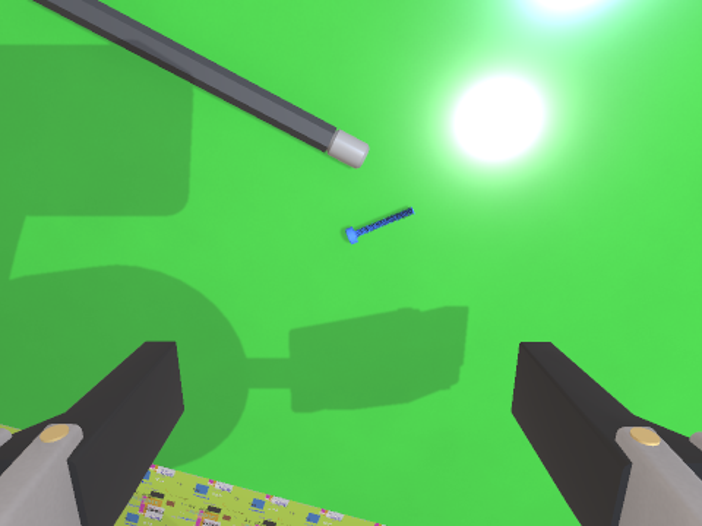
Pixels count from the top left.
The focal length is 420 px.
Tell me which of the spot at pixel (263, 525) and the pencil at (211, 78) is more distant from the lens.
The spot at pixel (263, 525) is further away.

Compute the depth difference, the spot at pixel (217, 393) minus the bolt at (375, 225).
About 2.2 centimeters.

i need the depth for the spot at pixel (655, 206)
I'd say 14.8 centimeters.

Find the distance between the spot at pixel (9, 176) and the bolt at (375, 225).
Roughly 12.3 centimeters.

